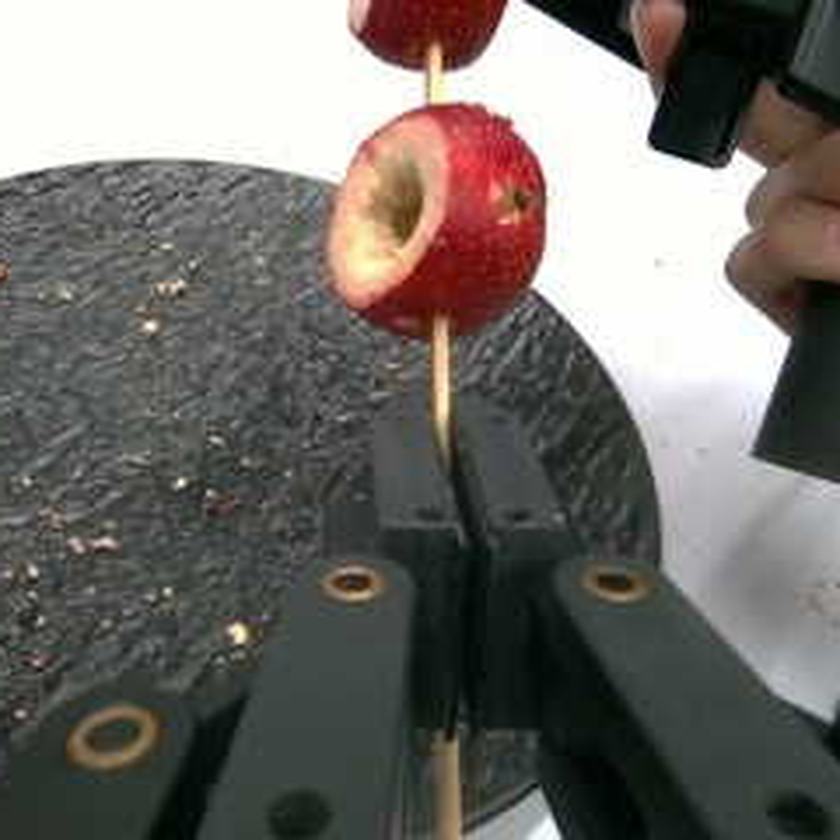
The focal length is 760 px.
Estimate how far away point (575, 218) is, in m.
0.33
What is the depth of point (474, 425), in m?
0.10
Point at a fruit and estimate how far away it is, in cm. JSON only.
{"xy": [435, 246], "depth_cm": 8.7}
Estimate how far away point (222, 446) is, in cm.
18.8
